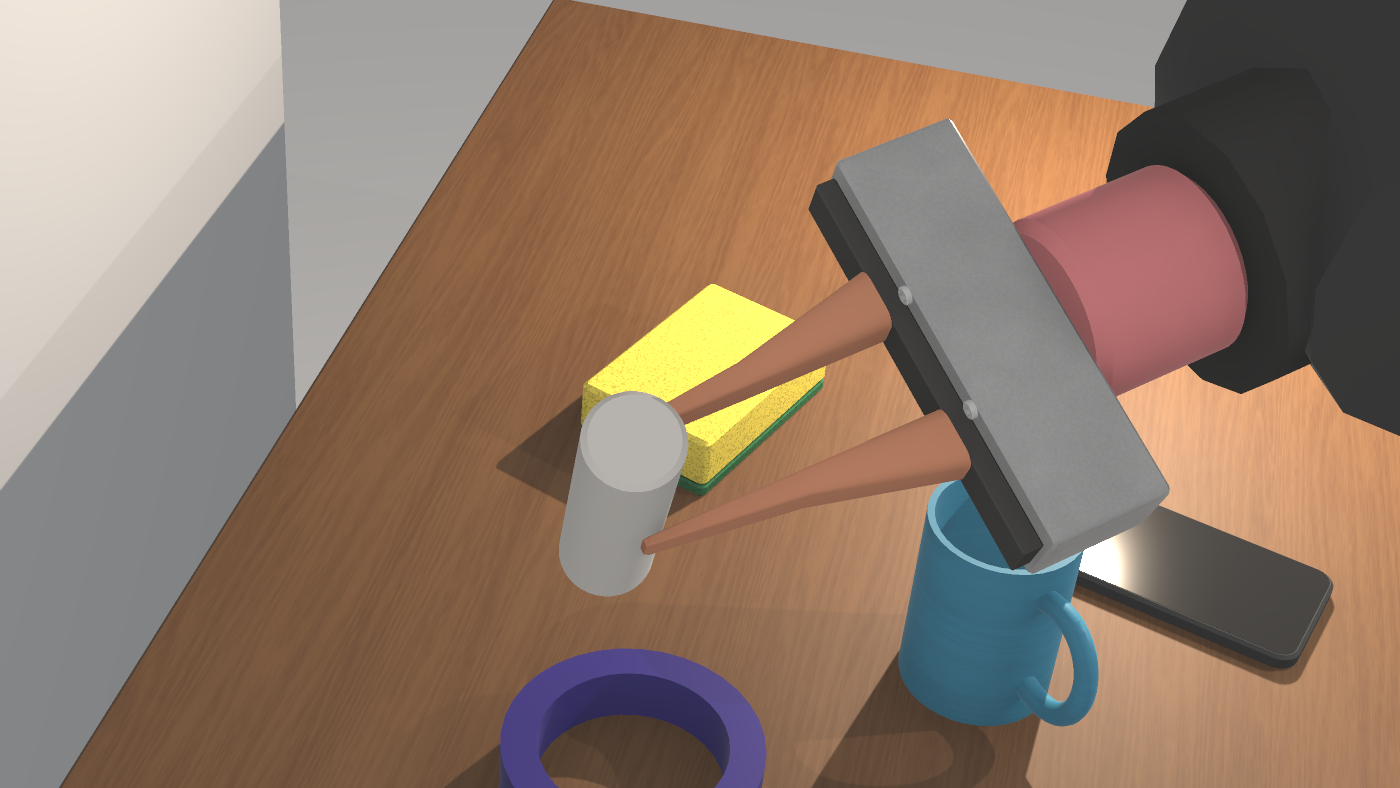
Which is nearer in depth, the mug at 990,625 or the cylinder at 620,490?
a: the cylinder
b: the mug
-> a
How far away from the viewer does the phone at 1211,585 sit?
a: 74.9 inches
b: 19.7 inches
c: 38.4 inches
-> c
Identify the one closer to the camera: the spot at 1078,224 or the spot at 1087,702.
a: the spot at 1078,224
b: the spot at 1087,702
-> a
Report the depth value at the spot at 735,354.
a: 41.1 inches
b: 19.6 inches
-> a
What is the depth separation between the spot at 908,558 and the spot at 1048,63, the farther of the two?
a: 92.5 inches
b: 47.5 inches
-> a
